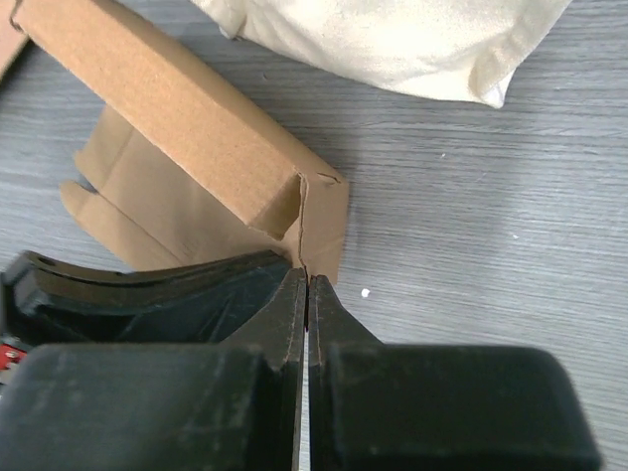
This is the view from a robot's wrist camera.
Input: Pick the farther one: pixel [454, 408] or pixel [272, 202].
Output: That's pixel [272, 202].
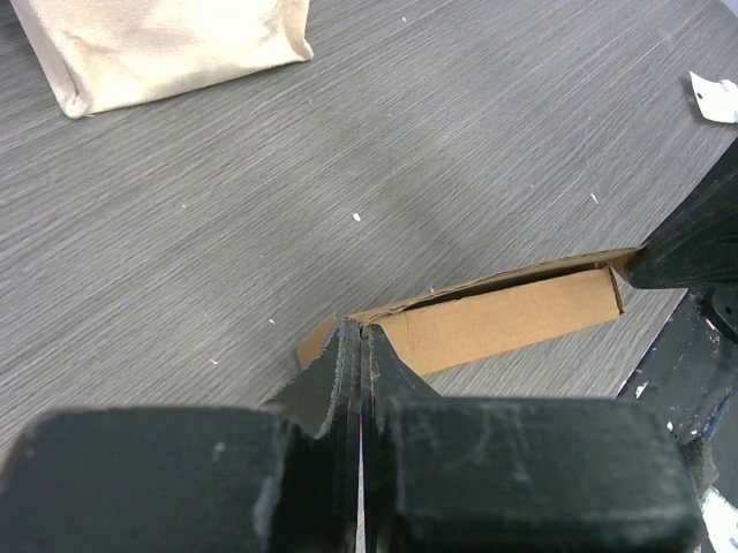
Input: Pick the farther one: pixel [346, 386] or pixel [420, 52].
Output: That's pixel [420, 52].
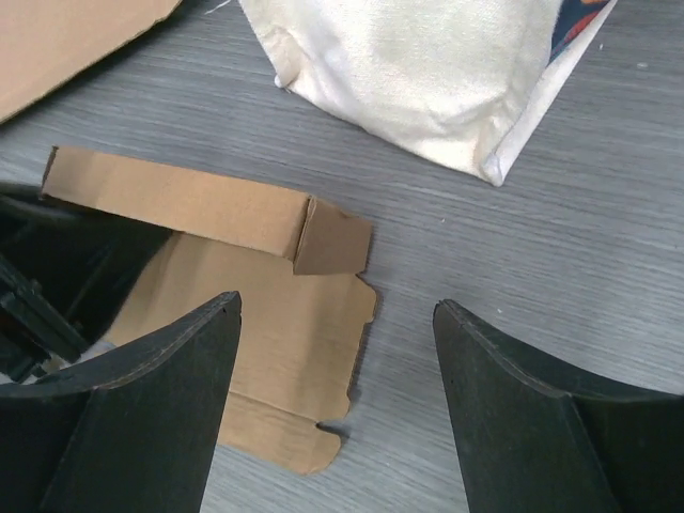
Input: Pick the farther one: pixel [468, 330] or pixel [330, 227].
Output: That's pixel [330, 227].
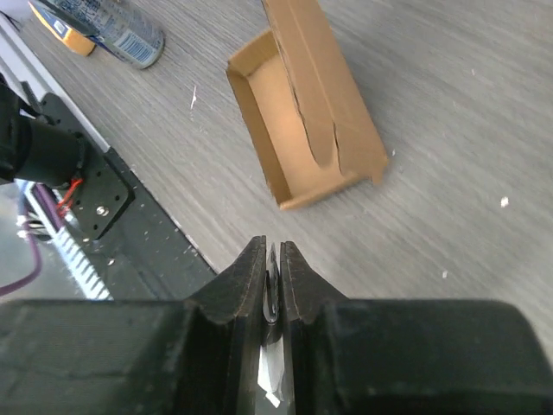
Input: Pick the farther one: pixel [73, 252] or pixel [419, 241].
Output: That's pixel [73, 252].
